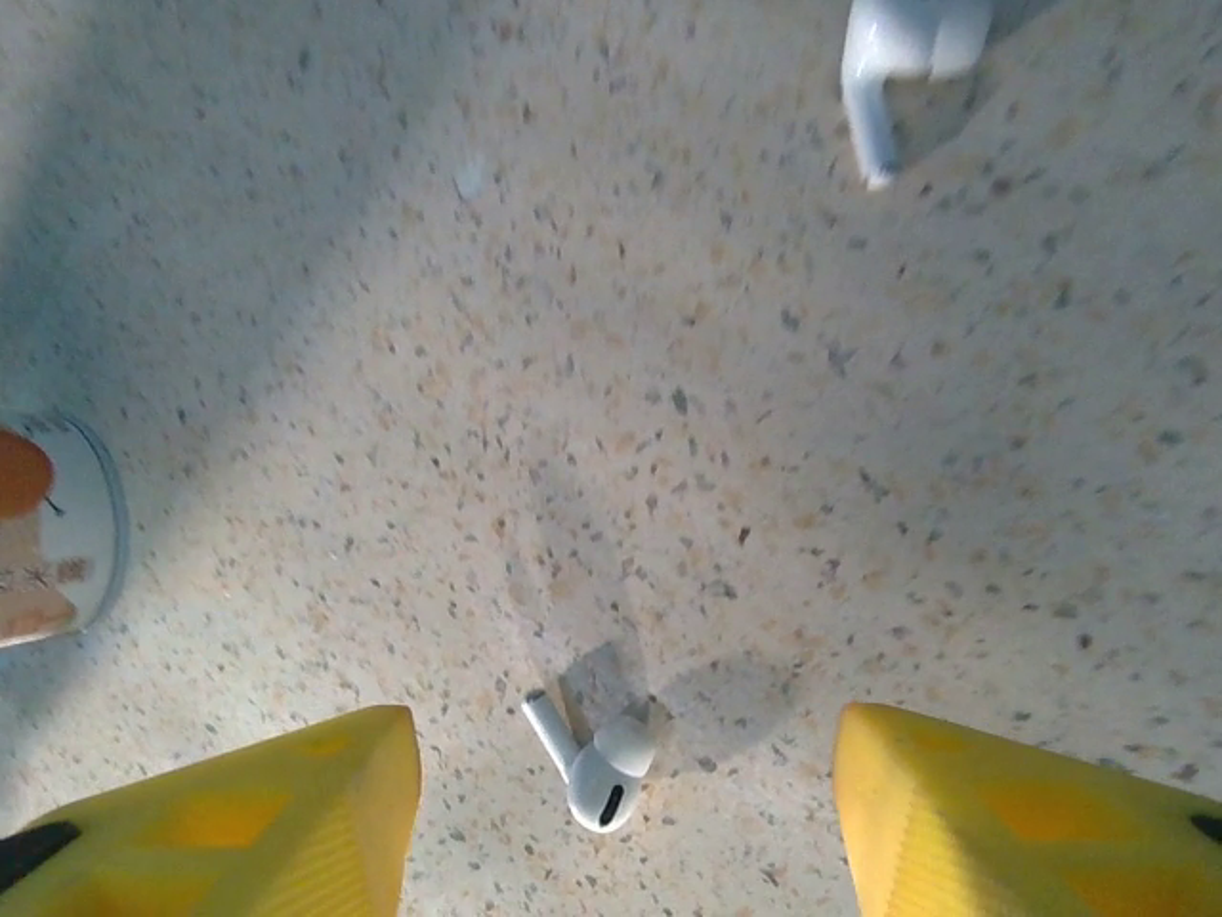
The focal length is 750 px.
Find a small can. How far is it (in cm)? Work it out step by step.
Position in the image: (62, 495)
Opposite edges: (63, 415), (63, 631)
Span in pixels = 631 - 415 = 216 px
Actual span ~ 6.8 cm
Distance = focal length * actual span / span in pixels = 750 * 6.8 / 216 = 23.6 cm
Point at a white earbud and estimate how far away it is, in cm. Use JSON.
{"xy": [905, 39], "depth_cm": 11.9}
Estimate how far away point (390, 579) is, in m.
0.187
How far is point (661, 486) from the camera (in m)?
0.154
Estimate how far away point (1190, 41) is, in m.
0.113
